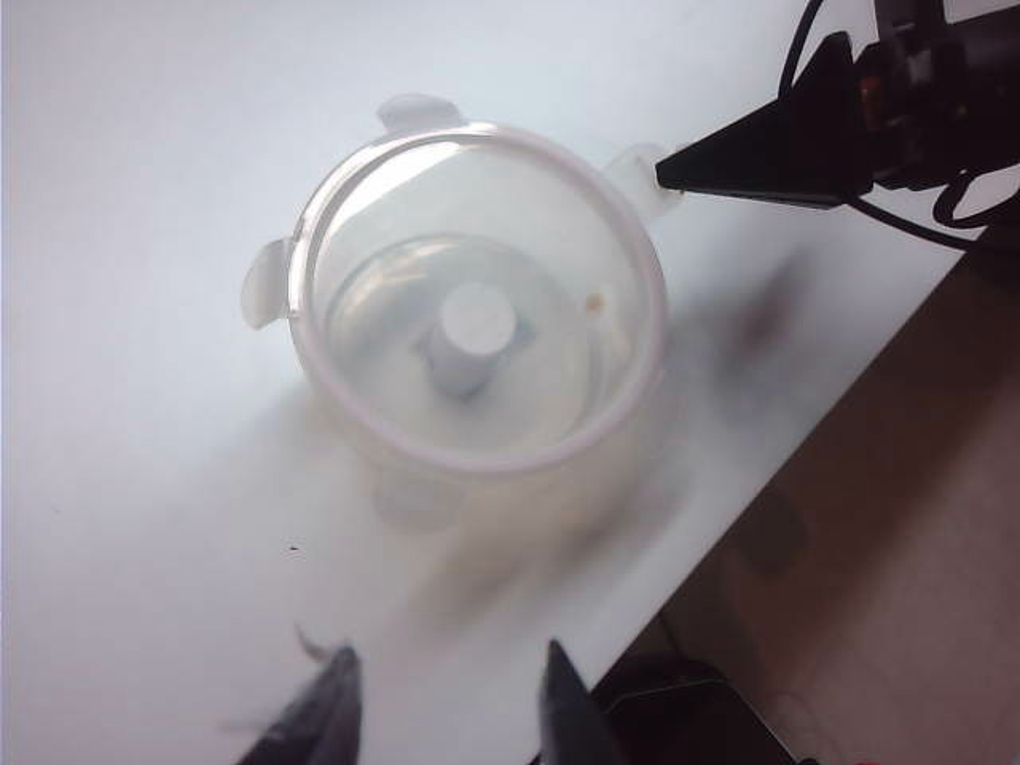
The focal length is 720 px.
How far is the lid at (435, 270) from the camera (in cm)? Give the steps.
Physical span ~ 15.3 cm
Edges: (316, 191), (634, 403)
Span in pixels = sqrt((634 - 316)**2 + (403 - 191)**2) = 382 px
Depth = focal length * physical span / span in pixels = 720 * 15.3 / 382 = 28.8 cm
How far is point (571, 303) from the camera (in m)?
0.394
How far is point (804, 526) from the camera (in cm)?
120.0
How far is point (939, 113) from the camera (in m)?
0.252
